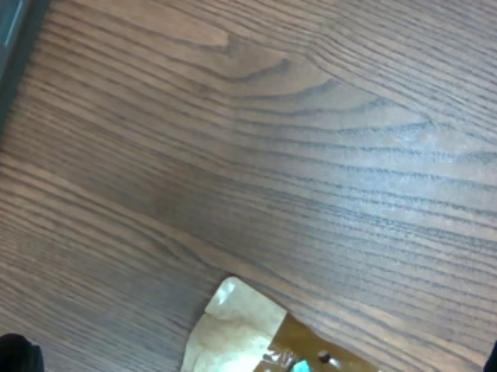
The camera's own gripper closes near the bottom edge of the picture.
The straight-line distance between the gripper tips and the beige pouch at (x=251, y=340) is eighteen centimetres.
